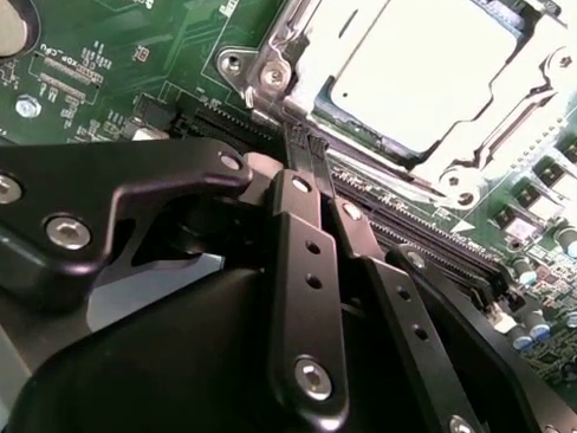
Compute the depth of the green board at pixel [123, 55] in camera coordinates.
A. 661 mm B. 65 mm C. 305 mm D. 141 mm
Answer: D. 141 mm
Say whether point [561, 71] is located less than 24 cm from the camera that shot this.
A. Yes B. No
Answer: A. Yes
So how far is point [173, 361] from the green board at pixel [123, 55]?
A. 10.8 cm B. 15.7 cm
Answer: A. 10.8 cm
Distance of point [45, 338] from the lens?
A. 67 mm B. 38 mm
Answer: A. 67 mm
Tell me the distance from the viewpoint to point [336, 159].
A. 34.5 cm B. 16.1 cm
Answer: B. 16.1 cm
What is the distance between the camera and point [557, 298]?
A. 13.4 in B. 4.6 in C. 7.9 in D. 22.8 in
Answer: C. 7.9 in
